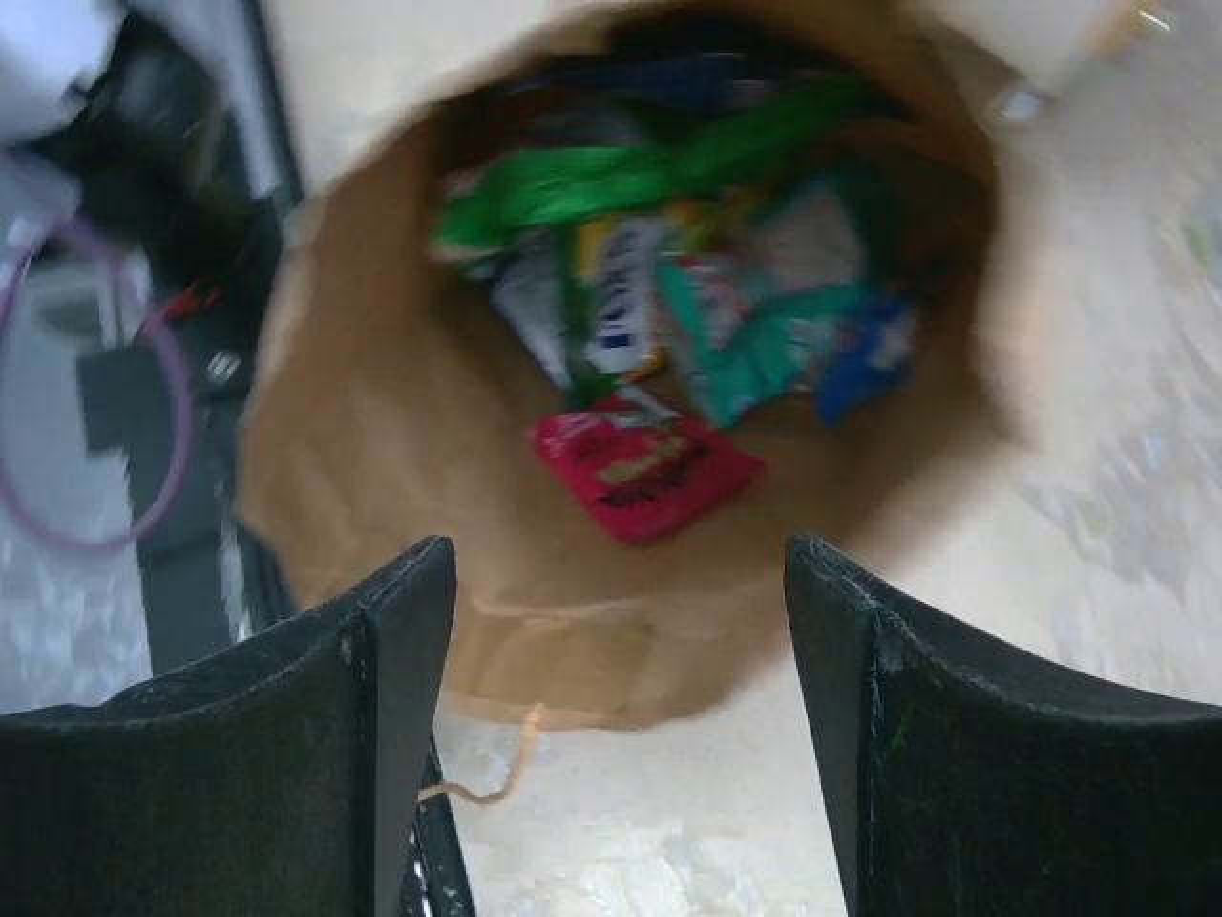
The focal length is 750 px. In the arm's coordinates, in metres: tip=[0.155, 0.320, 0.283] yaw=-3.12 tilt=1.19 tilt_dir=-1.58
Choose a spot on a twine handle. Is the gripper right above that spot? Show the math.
Twine handle: at (522, 759)
Going straight down, the gripper lands at: (587, 645)
Error right in the image: about -0.034 m
Error up in the image: about -0.059 m
Image right, in the arm's axes = (cos(yaw), sin(yaw)) = (cos(-3.12), sin(-3.12)) = (-1.000, -0.022)
Image up, in the arm's axes = (-sin(yaw), cos(yaw)) = (0.022, -1.000)
Move = error right * image right + error up * image up = -0.034 * (-1.000, -0.022) + (-0.059) * (0.022, -1.000) = (0.033, 0.060) m
New position = tip + move = (0.155, 0.320) + (0.033, 0.060) = (0.188, 0.380) m
Length of the move = sqrt(0.033^2 + 0.060^2) = 0.068 m
Lined up (within 0.02 m)? 0.068 >= 0.02, so no
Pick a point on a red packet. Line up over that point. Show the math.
Red packet: at (646, 469)
Going straight down, the gripper lands at: (587, 645)
Error right in the image: about 0.027 m
Error up in the image: about 0.083 m
Image right, in the arm's axes = (cos(yaw), sin(yaw)) = (cos(-3.12), sin(-3.12)) = (-1.000, -0.022)
Image up, in the arm's axes = (-sin(yaw), cos(yaw)) = (0.022, -1.000)
Move = error right * image right + error up * image up = 0.027 * (-1.000, -0.022) + 0.083 * (0.022, -1.000) = (-0.025, -0.084) m
New position = tip + move = (0.155, 0.320) + (-0.025, -0.084) = (0.130, 0.236) m
Length of the move = sqrt((-0.025)^2 + (-0.084)^2) = 0.088 m
Lined up before the move (within 0.02 m)? 0.088 >= 0.02, so no
